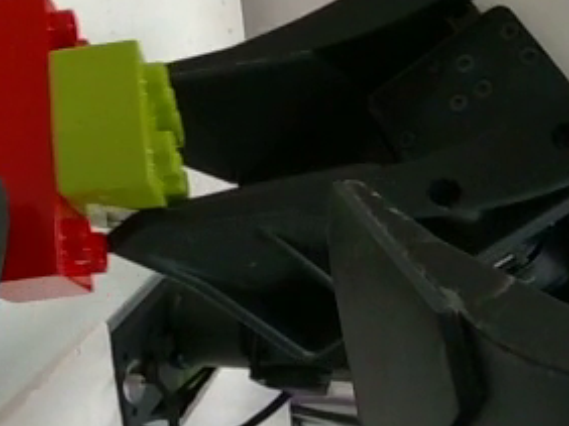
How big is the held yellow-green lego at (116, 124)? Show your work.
True size ≈ 3.6 cm
Edge pixels: (110, 42), (123, 209)
Apparent size = √((123 - 110)² + (209 - 42)²) = 168 px
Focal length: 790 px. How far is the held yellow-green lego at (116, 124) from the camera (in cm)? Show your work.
Depth = focal length × true size / apparent size = 790 × 3.6 / 168 = 16.9 cm
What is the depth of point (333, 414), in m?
0.863
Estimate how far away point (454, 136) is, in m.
0.221
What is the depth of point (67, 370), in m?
0.455
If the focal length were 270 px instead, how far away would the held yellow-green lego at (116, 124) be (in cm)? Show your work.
Depth = focal length × true size / apparent size = 270 × 3.6 / 168 = 5.8 cm
